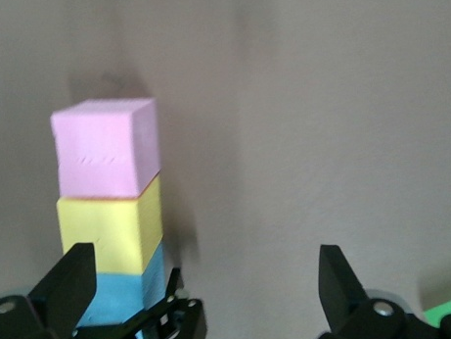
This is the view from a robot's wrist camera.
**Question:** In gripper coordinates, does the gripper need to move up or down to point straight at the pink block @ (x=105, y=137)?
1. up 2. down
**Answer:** 1

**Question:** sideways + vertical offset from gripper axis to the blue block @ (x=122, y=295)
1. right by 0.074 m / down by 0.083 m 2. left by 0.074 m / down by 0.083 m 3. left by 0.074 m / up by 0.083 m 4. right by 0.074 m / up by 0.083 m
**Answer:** 2

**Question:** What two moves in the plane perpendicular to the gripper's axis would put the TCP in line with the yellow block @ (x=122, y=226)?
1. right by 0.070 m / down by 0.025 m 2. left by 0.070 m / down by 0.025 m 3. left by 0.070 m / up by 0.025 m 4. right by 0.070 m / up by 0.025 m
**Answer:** 2

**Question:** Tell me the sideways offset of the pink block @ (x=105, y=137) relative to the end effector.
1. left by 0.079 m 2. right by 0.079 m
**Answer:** 1

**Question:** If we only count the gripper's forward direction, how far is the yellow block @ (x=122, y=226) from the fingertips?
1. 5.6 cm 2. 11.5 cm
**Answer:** 2

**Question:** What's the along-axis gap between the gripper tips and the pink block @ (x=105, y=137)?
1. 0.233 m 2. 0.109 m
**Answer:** 2

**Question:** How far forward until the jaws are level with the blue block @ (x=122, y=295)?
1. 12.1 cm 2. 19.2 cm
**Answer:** 1

